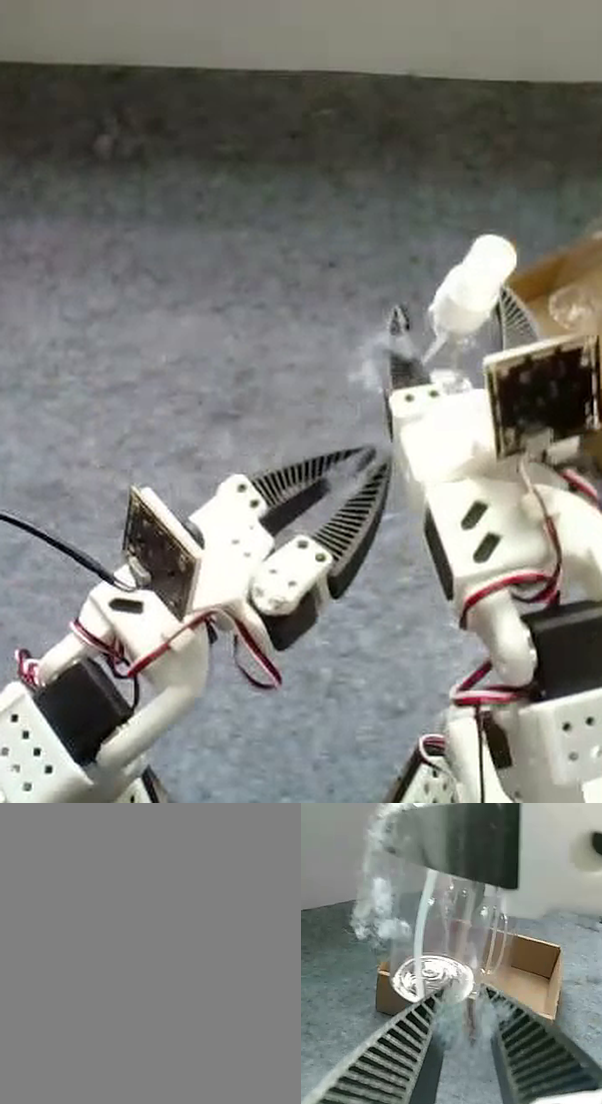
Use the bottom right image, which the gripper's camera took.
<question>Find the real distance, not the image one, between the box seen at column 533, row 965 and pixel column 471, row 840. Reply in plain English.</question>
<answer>Around 36.1 cm, point to point.</answer>
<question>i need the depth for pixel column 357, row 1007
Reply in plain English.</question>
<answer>36.5 cm, roughly.</answer>
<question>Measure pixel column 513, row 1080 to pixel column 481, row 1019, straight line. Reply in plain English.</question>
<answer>Estimated: 2.7 cm.</answer>
